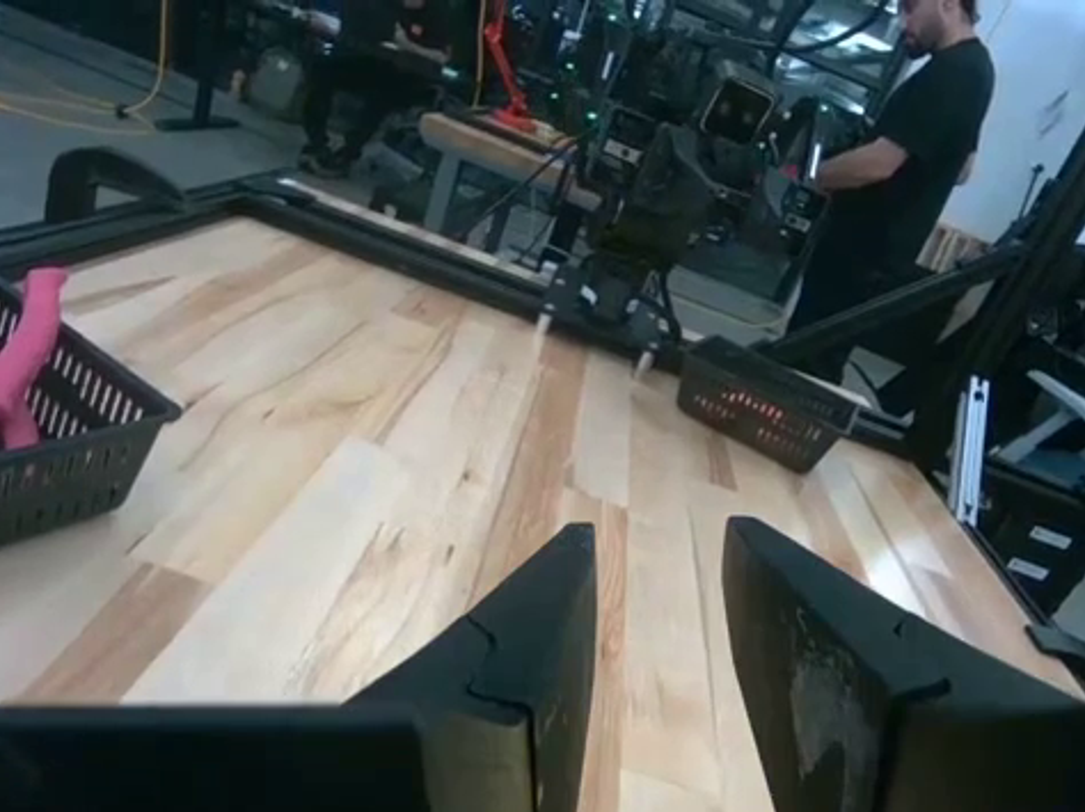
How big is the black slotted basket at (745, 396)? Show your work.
Real size ≈ 14.1 cm
Opposite edges: (683, 364), (833, 442)
Size in pixels = √((833 − 683)² + (442 − 364)²) = 169 px
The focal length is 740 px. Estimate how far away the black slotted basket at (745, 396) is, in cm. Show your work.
Depth = focal length × real size ÷ size in pixels = 740 × 14.1 ÷ 169 = 61.7 cm
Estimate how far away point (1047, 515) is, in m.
0.785
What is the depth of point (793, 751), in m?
0.080
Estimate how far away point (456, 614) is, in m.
0.335
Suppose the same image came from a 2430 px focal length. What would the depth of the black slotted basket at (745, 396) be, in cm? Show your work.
Depth = focal length × real size ÷ size in pixels = 2430 × 14.1 ÷ 169 = 202.7 cm
